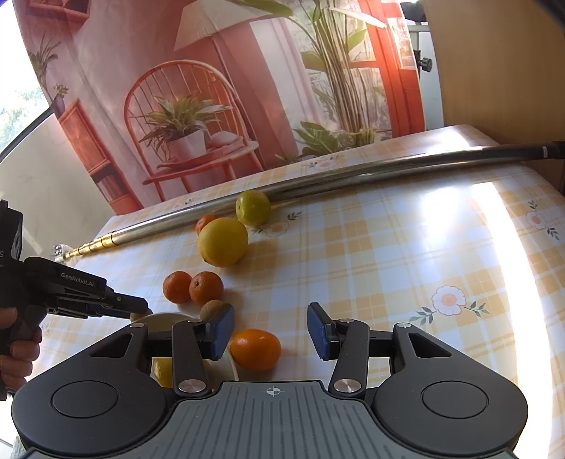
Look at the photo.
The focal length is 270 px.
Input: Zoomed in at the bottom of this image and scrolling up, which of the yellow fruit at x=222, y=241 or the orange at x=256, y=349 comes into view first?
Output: the orange
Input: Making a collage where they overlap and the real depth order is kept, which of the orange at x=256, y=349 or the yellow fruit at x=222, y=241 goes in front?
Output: the orange
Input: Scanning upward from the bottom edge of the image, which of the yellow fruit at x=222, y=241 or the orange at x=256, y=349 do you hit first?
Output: the orange
